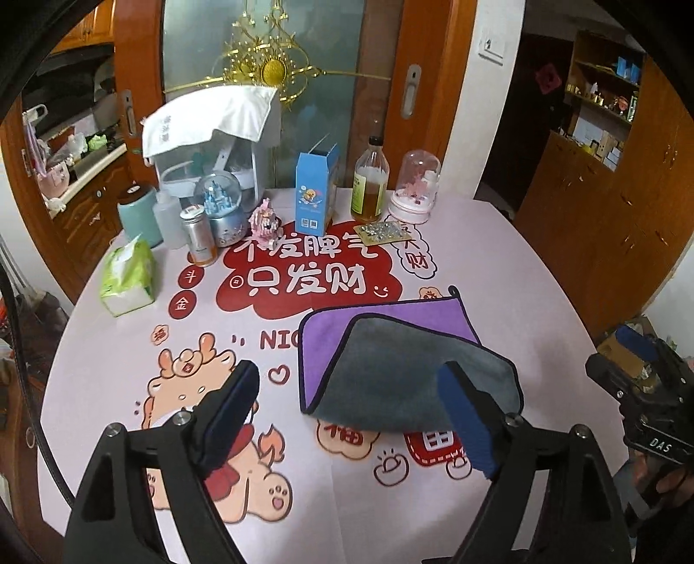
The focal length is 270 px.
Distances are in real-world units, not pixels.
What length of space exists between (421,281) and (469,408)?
0.426 meters

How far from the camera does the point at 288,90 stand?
51.2 centimetres

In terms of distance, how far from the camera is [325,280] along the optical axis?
0.470 metres

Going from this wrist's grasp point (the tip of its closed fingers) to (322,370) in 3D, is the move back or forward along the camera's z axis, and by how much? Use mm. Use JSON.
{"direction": "forward", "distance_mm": 220}

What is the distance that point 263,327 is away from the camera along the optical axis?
15.45 inches

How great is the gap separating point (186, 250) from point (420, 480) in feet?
1.924

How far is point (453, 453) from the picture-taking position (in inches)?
11.21

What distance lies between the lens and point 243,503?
0.734 feet

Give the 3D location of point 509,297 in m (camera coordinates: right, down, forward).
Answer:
(0.348, 0.008, 0.487)

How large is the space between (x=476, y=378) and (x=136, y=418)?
0.502 meters

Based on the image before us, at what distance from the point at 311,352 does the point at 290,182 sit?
0.562 meters

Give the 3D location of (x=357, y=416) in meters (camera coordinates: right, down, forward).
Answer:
(0.015, 0.147, 0.297)

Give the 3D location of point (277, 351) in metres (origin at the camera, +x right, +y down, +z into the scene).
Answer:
(-0.096, 0.083, 0.368)

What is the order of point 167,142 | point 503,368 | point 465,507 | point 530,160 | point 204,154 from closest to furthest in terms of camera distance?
point 465,507 → point 503,368 → point 167,142 → point 204,154 → point 530,160

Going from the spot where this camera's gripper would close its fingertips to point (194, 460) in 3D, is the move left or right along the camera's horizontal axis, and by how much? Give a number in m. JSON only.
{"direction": "left", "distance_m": 0.043}

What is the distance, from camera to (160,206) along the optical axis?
0.418 meters

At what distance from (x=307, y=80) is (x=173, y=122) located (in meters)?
0.340

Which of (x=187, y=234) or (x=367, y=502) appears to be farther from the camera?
(x=187, y=234)

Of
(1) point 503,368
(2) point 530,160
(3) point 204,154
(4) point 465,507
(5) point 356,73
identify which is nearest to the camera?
(4) point 465,507

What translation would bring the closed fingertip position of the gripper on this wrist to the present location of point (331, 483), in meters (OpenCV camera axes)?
(-0.016, 0.187, 0.125)

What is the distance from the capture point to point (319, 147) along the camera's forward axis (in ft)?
1.429

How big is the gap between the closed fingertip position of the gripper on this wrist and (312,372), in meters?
0.232

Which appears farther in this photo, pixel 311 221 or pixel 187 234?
pixel 311 221

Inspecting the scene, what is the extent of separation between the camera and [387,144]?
65.3 centimetres

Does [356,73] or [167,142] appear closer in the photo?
[167,142]

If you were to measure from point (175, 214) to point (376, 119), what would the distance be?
0.558 m

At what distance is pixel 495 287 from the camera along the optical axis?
0.500m
